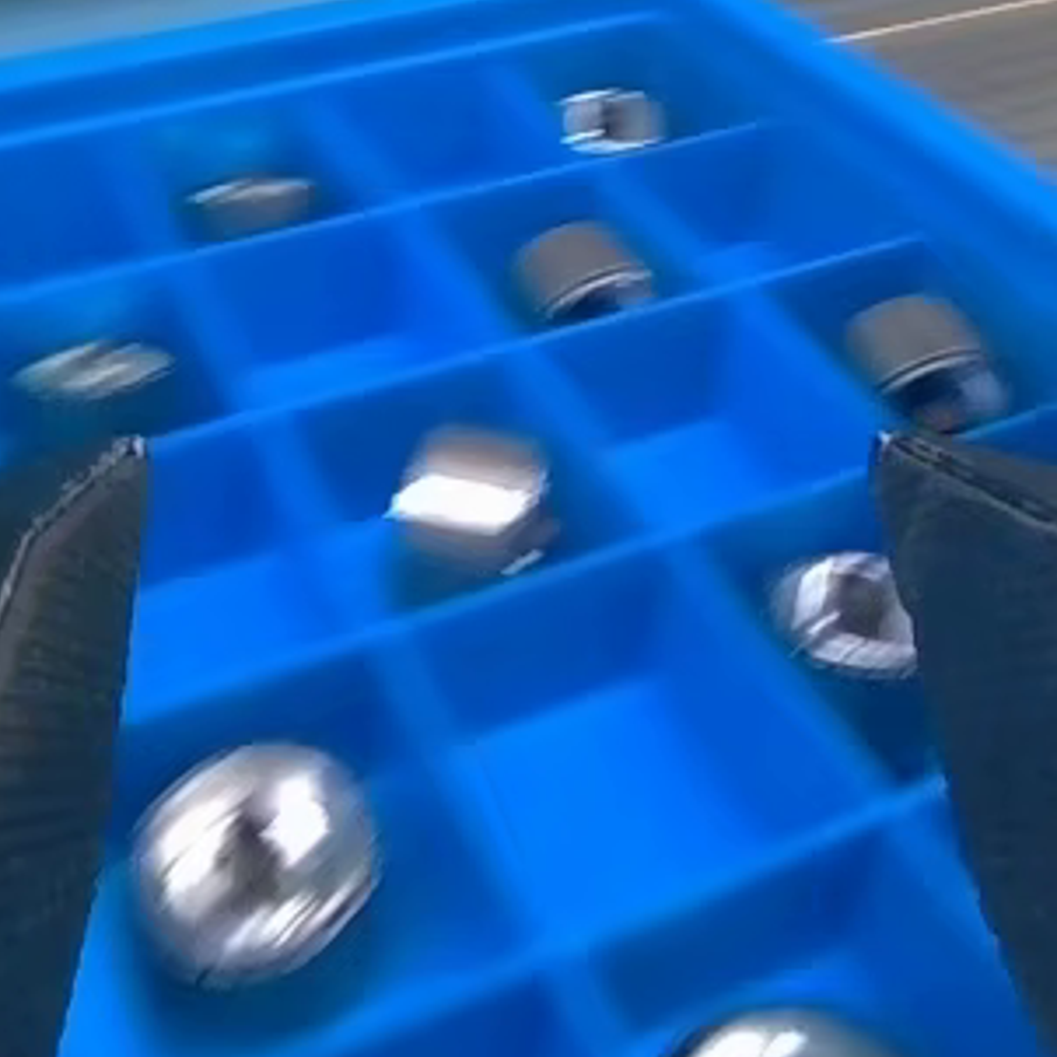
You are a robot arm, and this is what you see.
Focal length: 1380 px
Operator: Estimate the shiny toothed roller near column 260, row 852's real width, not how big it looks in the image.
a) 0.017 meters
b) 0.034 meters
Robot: b
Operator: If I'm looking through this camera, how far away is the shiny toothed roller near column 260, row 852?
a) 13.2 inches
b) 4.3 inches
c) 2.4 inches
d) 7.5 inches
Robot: d
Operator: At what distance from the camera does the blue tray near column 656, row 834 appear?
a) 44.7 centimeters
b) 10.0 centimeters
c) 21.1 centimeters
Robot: c
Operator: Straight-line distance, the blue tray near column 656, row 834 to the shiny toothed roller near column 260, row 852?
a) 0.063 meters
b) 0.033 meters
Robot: a
